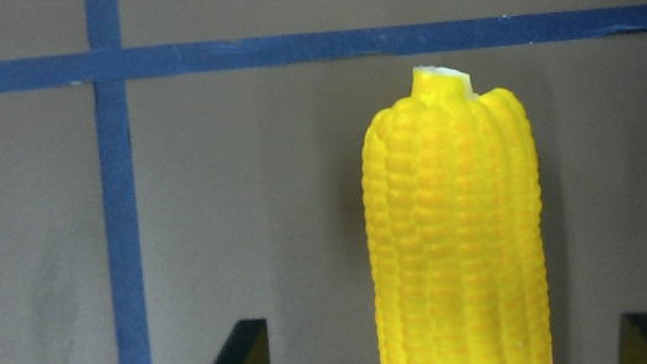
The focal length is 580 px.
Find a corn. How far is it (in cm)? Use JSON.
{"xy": [451, 189], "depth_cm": 15.0}
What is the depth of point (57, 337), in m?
0.179
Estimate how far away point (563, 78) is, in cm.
19.3
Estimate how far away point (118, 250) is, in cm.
18.1
